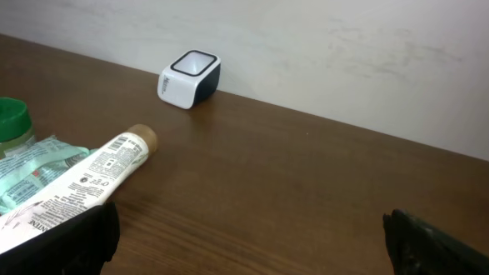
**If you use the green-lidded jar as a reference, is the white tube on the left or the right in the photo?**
right

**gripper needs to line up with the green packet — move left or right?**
left

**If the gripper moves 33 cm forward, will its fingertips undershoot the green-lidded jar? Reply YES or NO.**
NO

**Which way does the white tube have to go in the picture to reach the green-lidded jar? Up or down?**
up

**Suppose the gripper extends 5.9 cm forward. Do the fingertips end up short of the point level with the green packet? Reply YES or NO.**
YES

